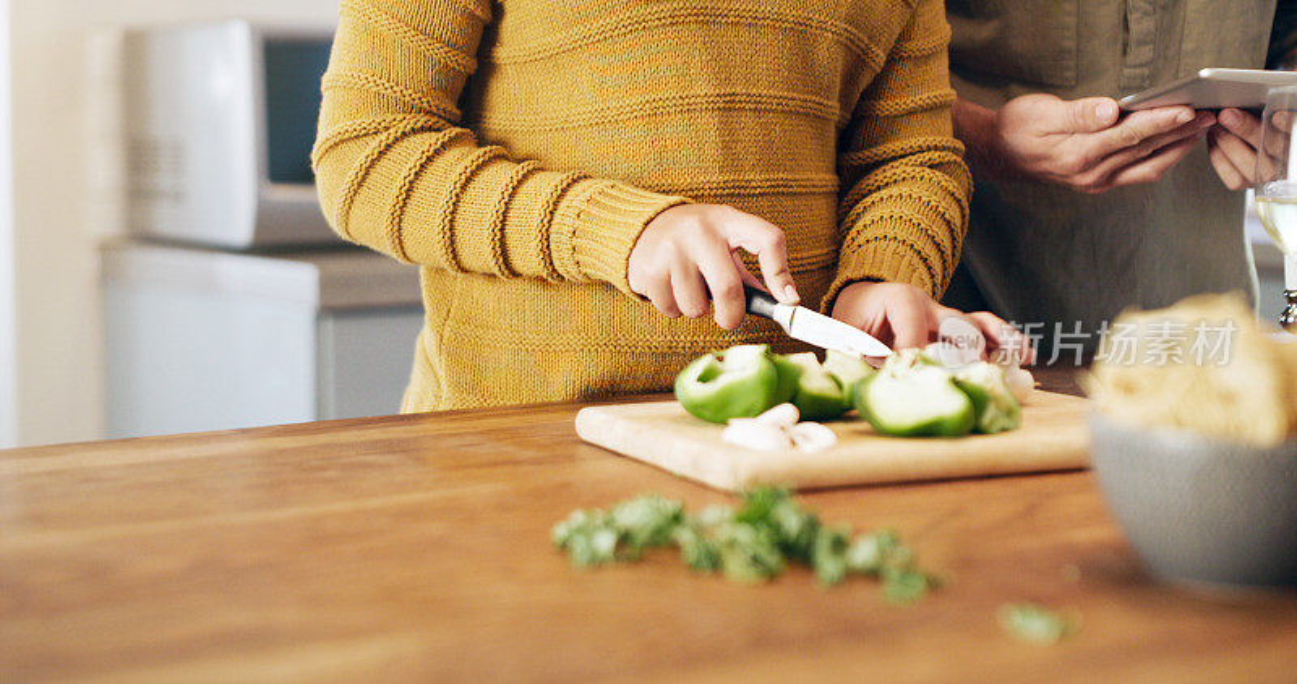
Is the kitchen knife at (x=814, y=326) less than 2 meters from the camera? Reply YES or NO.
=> YES
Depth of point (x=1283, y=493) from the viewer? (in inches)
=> Approximately 34.5 inches
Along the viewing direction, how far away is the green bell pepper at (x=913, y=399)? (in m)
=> Approximately 1.129 meters
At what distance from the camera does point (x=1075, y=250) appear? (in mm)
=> Approximately 1857 millimeters
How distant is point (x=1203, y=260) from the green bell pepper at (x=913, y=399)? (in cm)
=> Approximately 84.7 centimeters
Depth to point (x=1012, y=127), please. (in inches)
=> Approximately 66.1 inches
